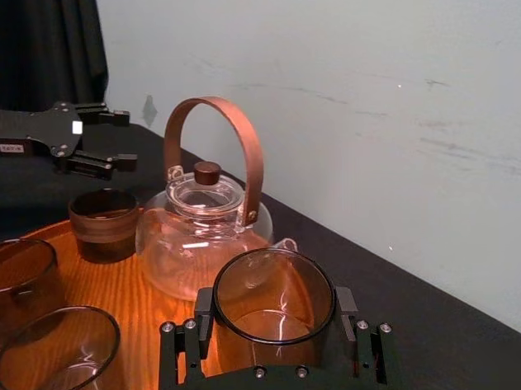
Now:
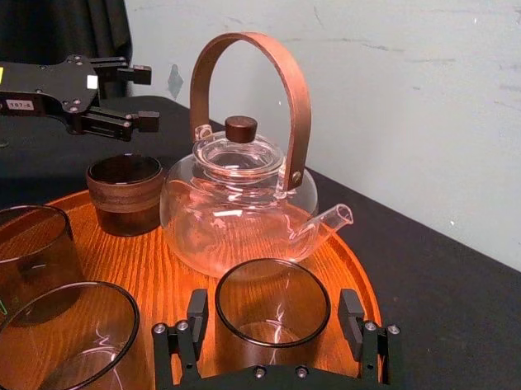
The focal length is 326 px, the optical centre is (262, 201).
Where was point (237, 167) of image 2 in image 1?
[203, 206]
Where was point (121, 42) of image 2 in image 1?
[98, 71]
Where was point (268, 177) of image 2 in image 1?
[230, 214]
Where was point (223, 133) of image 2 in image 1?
[192, 174]
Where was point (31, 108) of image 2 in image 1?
[21, 151]
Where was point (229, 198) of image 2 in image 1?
[197, 232]
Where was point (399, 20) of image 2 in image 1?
[343, 78]
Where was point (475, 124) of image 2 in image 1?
[404, 167]
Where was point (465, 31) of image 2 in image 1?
[392, 93]
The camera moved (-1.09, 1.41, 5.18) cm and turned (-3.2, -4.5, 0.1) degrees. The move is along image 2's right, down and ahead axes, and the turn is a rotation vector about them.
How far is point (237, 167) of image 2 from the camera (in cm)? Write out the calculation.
Match in image 1: (203, 206)
Lens distortion: small
With the camera's turn undone = (203, 206) rotated by (3.2, 4.5, -0.1) degrees = (229, 188)
Disparity in y = 188 - 167 = 21 px
Pixels from centre = 188 - 201 = -13 px
Depth = (focal length · move down - pixels from centre · move ahead) / disparity = (326 · 1.41 - (-13) · 5.18) / 21 = (459.66 - (-67.34)) / 21 = 527 / 21 = 25.1 cm
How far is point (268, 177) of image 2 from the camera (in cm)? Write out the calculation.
Match in image 1: (230, 214)
Lens distortion: small
With the camera's turn undone = (230, 214) rotated by (3.2, 4.5, -0.1) degrees = (256, 196)
Disparity in y = 196 - 177 = 19 px
Pixels from centre = 196 - 201 = -5 px
Depth = (focal length · move down - pixels from centre · move ahead) / disparity = (326 · 1.41 - (-5) · 5.18) / 19 = (459.66 - (-25.9)) / 19 = 485.56 / 19 = 25.6 cm
